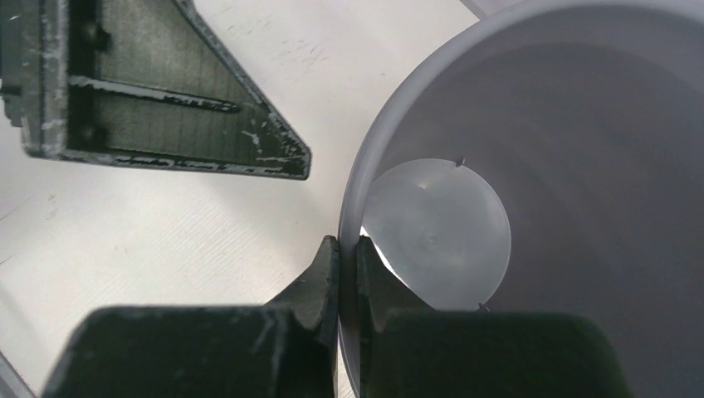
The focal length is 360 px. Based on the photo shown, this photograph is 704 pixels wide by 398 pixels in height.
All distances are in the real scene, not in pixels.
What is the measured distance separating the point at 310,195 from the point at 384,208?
0.677 feet

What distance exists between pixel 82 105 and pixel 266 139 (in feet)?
0.193

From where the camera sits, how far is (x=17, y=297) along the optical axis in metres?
0.371

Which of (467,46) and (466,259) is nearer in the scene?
(467,46)

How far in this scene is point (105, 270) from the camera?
0.387m

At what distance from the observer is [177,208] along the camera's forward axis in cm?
41.1

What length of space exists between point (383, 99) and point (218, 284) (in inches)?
12.03

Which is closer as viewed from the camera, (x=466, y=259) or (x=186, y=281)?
(x=466, y=259)

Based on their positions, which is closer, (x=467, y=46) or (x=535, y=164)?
(x=467, y=46)

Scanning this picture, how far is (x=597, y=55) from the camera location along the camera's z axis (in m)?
0.165

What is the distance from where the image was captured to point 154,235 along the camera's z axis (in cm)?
40.1

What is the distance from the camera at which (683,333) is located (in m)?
0.187

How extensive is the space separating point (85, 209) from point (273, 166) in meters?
0.372

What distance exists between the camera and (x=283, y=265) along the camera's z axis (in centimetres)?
41.1

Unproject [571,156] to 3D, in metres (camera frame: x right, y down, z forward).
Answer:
(0.134, -0.028, 0.217)

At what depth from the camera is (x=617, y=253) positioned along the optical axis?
0.212m

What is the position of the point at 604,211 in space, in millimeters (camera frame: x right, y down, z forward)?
(153, 5, 215)

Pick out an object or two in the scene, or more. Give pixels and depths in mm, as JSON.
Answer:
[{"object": "thin wall", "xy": [347, 245], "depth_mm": 128}]
